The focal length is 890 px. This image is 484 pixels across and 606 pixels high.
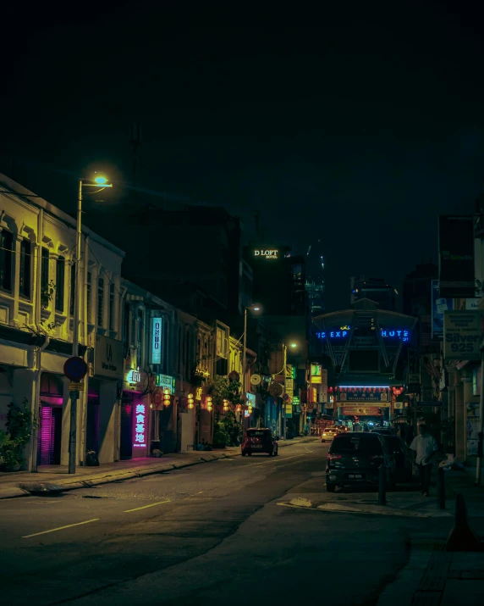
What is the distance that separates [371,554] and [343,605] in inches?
154

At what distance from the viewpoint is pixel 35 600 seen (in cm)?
936

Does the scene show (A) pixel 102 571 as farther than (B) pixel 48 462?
No

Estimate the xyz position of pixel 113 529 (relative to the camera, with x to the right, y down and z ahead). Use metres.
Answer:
(-2.30, 4.05, 15.86)

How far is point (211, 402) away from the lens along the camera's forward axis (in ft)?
211

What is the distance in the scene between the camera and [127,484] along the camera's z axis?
95.8ft

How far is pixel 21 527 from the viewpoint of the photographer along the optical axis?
52.3ft

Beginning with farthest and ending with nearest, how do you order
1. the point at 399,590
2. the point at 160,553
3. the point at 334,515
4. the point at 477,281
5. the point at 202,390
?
the point at 202,390 → the point at 477,281 → the point at 334,515 → the point at 160,553 → the point at 399,590

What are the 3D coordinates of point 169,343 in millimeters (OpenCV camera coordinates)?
(-4332, 2432, 53000)

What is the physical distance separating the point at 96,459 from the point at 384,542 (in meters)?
24.3

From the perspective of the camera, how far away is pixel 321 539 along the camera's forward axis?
1470cm

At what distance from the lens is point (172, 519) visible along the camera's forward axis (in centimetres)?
1755

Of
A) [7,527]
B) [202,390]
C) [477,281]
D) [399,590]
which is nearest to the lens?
[399,590]

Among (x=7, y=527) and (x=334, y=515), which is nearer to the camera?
(x=7, y=527)

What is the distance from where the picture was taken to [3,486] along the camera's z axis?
25.2 m

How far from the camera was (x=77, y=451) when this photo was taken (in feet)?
121

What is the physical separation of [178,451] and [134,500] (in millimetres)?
33425

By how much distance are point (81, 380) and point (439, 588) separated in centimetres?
2398

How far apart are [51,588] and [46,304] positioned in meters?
24.4

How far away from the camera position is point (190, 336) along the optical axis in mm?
59188

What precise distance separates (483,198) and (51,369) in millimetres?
17300

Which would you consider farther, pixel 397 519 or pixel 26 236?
pixel 26 236

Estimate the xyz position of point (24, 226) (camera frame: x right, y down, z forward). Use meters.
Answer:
(-7.82, -2.73, 31.75)
